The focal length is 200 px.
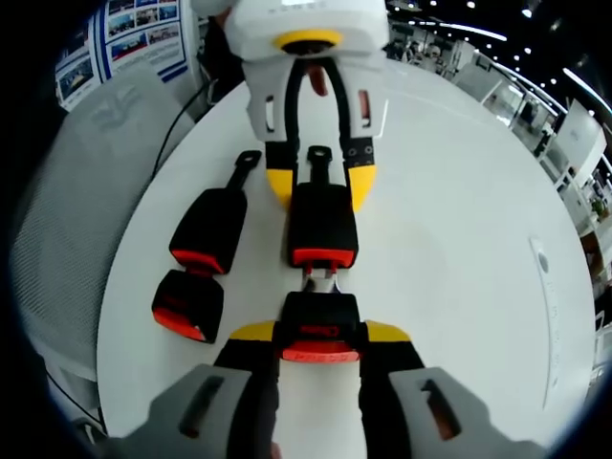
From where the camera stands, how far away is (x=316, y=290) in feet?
0.446

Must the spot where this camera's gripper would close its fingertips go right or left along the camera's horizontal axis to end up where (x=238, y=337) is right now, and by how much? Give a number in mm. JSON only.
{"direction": "left", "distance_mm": 39}

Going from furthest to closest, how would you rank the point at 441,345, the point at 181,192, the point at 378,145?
the point at 378,145, the point at 181,192, the point at 441,345

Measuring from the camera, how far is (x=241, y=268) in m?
0.152

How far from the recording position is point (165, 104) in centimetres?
23.0

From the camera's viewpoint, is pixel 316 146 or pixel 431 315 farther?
pixel 316 146

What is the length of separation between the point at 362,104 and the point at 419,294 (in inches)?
5.81

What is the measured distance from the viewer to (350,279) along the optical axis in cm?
15.0

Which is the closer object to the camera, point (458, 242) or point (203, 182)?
point (458, 242)

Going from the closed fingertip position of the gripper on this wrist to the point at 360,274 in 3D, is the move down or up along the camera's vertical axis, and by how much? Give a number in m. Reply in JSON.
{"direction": "up", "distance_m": 0.030}

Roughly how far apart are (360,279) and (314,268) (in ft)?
0.123

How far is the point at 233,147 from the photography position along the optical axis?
23.8 centimetres

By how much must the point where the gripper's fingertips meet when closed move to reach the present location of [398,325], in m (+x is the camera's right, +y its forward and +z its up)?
(0.060, 0.005, -0.006)

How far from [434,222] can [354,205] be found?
96 millimetres

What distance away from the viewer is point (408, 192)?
0.664ft

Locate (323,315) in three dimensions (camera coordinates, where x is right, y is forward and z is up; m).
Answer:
(0.007, 0.113, -0.048)

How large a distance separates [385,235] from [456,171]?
0.614 feet

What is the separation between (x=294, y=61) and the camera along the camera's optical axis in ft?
0.311

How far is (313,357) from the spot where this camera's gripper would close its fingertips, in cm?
2.7

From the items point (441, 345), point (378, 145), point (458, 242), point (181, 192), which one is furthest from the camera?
point (378, 145)

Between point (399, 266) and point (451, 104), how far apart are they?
68.3 cm

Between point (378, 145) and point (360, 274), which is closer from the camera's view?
point (360, 274)

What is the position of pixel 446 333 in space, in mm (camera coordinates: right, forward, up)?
(109, 124, -81)

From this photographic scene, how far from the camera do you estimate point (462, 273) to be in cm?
15.2

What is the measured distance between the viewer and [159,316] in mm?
101

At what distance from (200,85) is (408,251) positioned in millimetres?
1807

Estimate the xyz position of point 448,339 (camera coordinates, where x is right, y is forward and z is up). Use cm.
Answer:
(11.2, 12.1, -8.7)
